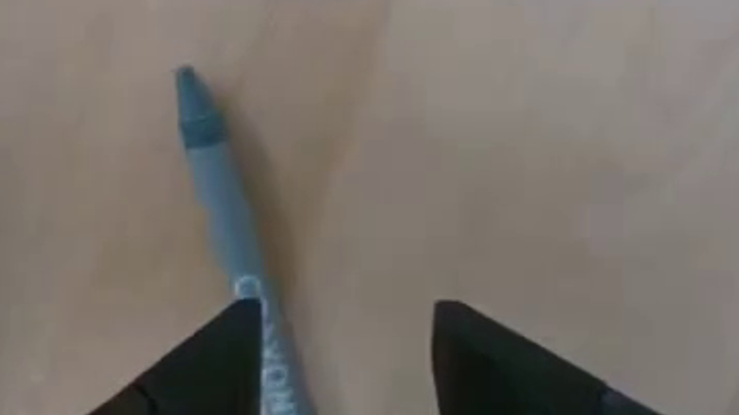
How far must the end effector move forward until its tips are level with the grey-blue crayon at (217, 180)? Close to 1.0 inches.
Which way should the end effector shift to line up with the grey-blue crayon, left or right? I'd say left.
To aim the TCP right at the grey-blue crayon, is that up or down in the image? The gripper should go up.
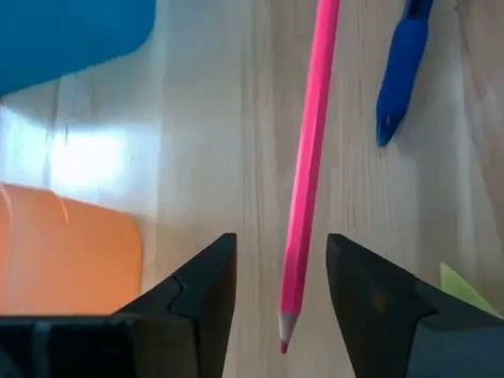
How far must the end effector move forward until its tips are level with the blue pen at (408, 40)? Close to 1.5 inches.
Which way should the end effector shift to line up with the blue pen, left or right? I'd say right.
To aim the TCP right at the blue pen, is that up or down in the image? The gripper should go up.
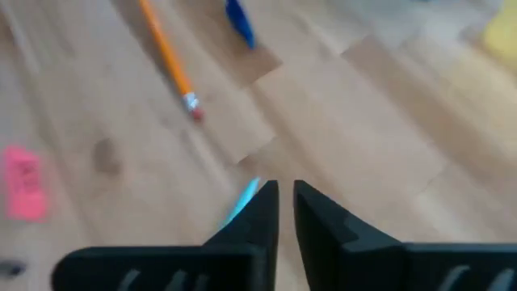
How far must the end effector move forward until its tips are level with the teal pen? Close to 2.3 inches.
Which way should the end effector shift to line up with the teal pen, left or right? I'd say left.
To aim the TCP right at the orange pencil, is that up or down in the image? The gripper should go up.
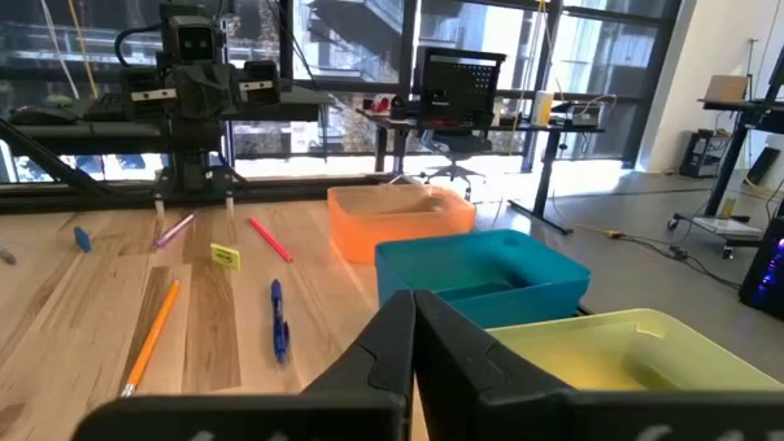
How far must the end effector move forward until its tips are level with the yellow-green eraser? Close to 14.5 inches.
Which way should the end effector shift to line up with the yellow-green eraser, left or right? I'd say left.
